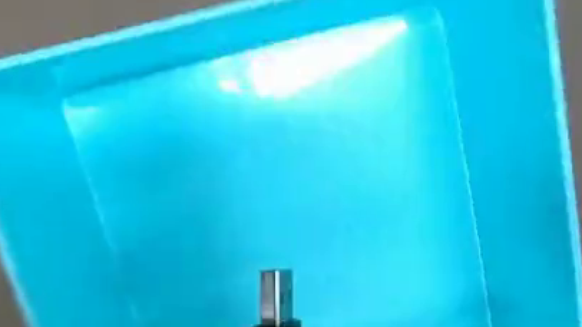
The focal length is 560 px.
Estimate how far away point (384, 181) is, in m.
0.329
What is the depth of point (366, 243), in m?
0.337
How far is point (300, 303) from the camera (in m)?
0.344
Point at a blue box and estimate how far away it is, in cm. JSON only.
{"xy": [359, 129], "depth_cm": 32.1}
